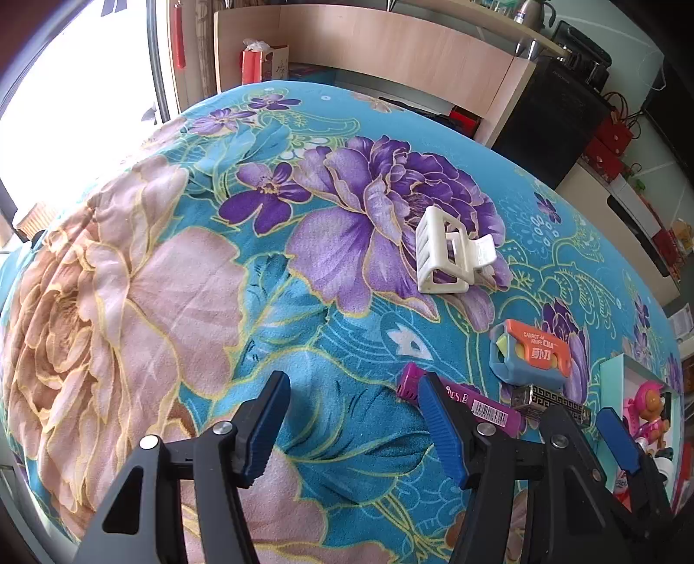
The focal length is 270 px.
1. From the camera, how far is the spot at (208, 277) in cm? Return JSON.
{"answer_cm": 14.3}
2. The spot at (172, 277) — depth in cm? Return JSON.
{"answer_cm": 13.7}
3. I'm wondering how far the spot at (355, 251) is from the spot at (499, 158). I need it in cm. Return JSON.
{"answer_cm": 27.3}
4. The spot at (355, 251) is how far from the camera in cm? Return JSON.
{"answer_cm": 17.0}
5. From the camera, how far is the spot at (541, 464) in cm? Return JSON.
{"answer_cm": 5.7}
